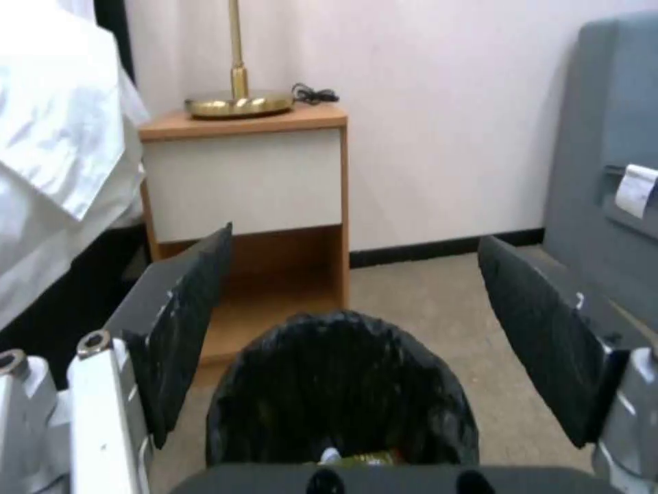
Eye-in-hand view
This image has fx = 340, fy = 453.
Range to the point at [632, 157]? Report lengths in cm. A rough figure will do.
101
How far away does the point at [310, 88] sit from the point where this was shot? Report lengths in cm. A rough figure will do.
91
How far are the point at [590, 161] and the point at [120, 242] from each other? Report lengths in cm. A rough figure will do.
131
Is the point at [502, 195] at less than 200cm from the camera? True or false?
true
